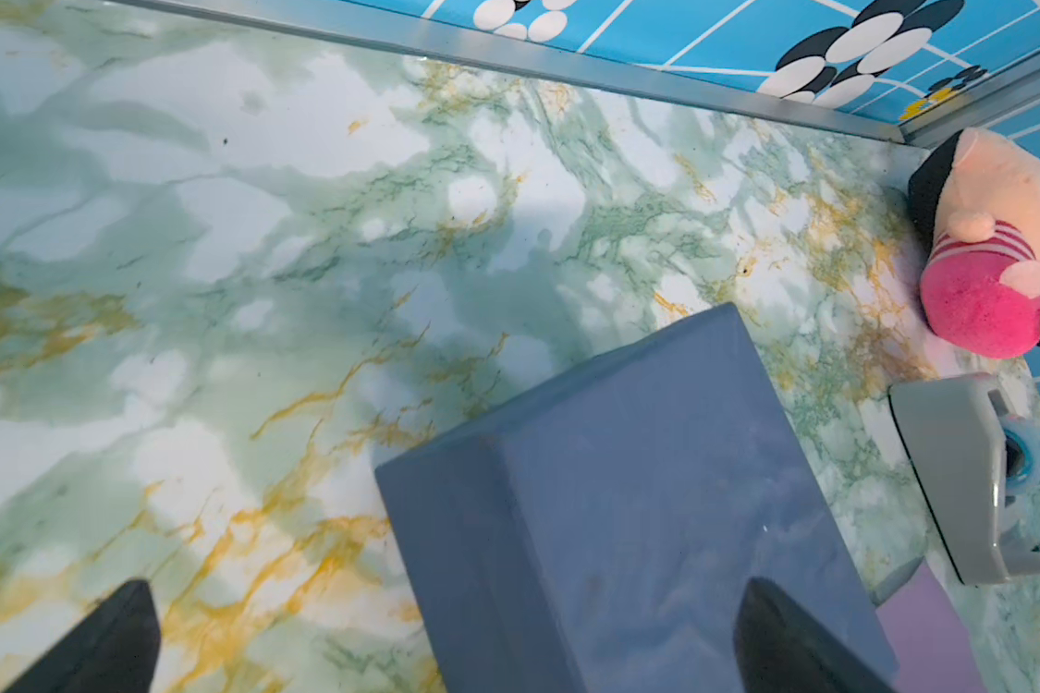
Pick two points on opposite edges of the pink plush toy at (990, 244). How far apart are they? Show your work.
Physical size ≈ 17.0 cm
Edge pixels: (976, 129), (1004, 357)
Size in pixels = √((1004 − 976)² + (357 − 129)²) = 230 px
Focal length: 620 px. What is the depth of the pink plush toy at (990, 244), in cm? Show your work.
Depth = focal length × physical size ÷ size in pixels = 620 × 17.0 ÷ 230 = 45.8 cm
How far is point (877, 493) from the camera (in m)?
0.379
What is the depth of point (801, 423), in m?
0.363
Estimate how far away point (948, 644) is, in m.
0.362
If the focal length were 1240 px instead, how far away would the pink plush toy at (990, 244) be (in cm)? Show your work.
Depth = focal length × physical size ÷ size in pixels = 1240 × 17.0 ÷ 230 = 91.7 cm
